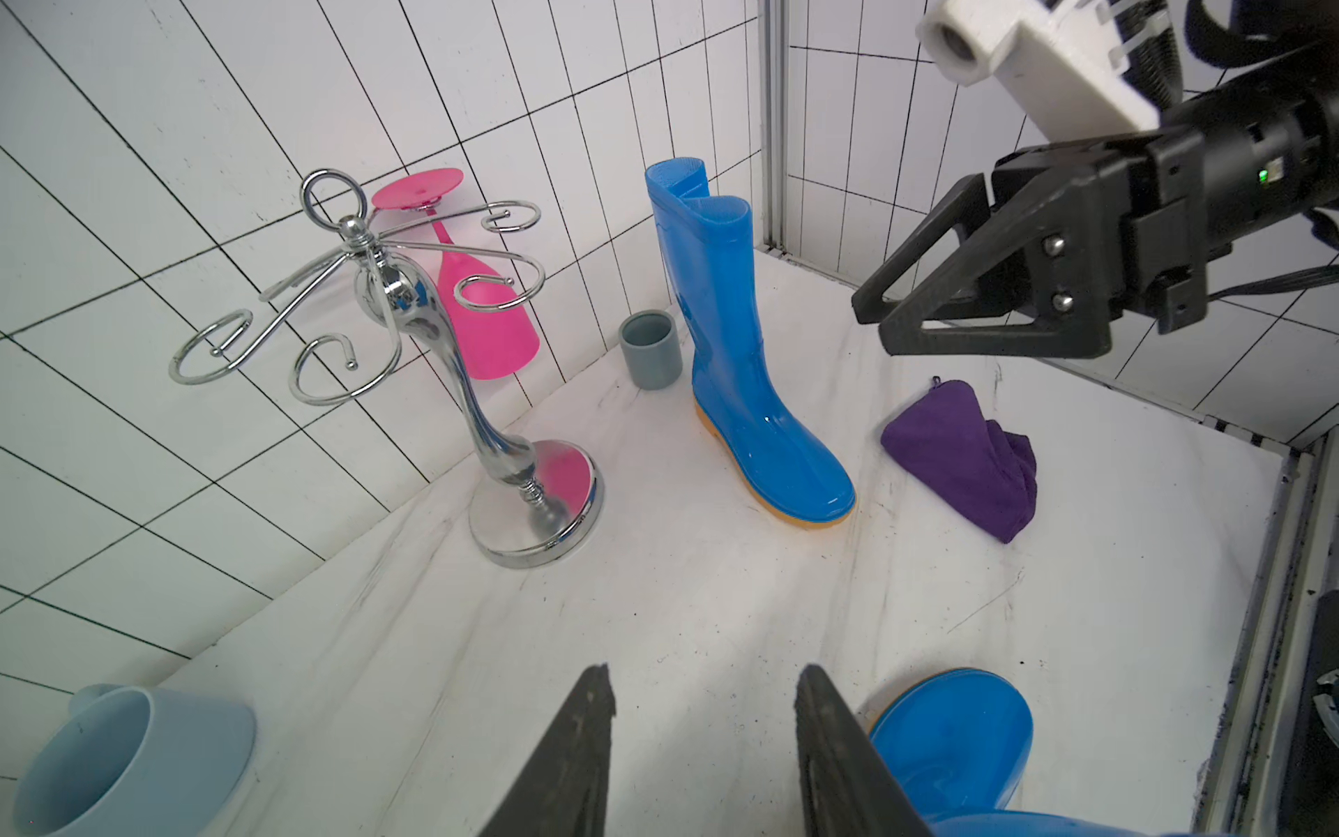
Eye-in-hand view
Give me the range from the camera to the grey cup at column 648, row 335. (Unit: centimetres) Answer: 61.2 centimetres
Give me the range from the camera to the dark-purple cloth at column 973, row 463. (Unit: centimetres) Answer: 45.1 centimetres
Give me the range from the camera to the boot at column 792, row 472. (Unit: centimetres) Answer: 45.7 centimetres
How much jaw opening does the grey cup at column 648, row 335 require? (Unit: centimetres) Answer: 6.8 centimetres
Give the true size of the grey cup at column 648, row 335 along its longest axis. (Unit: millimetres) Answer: 96 millimetres
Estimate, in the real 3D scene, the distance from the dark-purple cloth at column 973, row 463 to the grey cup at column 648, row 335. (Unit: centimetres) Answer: 38.8 centimetres
